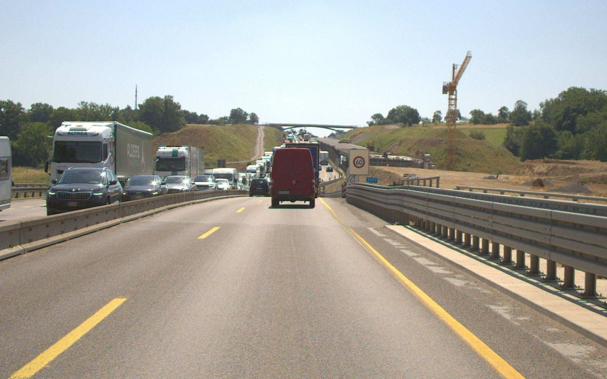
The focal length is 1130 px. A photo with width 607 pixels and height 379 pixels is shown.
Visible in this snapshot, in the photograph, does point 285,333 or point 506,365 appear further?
point 285,333

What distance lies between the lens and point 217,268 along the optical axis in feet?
58.7

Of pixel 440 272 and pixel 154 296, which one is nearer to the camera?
pixel 154 296

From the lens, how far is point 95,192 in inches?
1354

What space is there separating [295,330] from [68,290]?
15.0 ft

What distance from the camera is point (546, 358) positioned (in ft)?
31.2

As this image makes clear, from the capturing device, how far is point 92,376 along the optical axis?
847 cm

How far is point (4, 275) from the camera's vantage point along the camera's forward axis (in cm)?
1636

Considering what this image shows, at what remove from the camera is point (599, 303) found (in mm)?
13077

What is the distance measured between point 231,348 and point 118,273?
7523mm

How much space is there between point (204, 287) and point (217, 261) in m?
4.36

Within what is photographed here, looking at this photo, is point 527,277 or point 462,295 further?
point 527,277

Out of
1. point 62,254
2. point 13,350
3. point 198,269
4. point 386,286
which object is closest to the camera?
point 13,350

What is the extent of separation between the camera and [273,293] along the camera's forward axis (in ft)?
47.4

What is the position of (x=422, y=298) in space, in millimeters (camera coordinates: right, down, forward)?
(1466, 1344, 14024)

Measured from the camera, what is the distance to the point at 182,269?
58.1ft

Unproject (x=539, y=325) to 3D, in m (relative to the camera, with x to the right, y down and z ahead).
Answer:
(2.41, 1.38, 11.59)

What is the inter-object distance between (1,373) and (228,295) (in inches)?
226

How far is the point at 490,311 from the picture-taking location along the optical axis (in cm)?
1274

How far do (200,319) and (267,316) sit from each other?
2.45 feet

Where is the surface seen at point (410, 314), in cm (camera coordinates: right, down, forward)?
(116, 135, 1229)

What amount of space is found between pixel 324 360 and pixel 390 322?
2.48m

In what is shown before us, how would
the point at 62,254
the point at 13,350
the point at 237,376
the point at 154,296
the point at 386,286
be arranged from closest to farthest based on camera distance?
the point at 237,376 → the point at 13,350 → the point at 154,296 → the point at 386,286 → the point at 62,254
